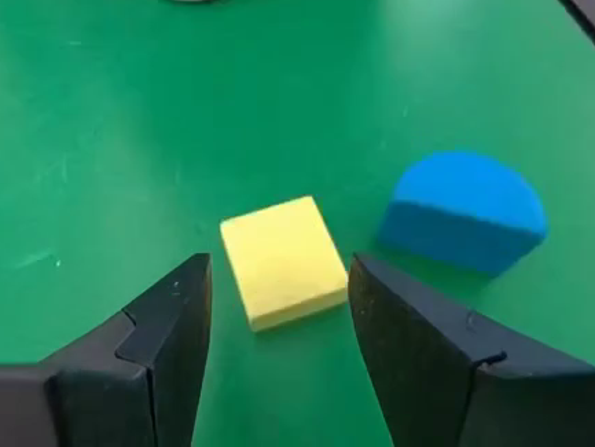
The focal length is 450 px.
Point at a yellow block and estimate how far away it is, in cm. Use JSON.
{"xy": [292, 275], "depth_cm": 12.6}
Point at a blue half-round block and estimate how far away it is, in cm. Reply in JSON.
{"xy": [465, 217], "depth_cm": 11.6}
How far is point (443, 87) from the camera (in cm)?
17.2
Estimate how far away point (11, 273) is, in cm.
14.7
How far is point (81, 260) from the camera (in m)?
0.147
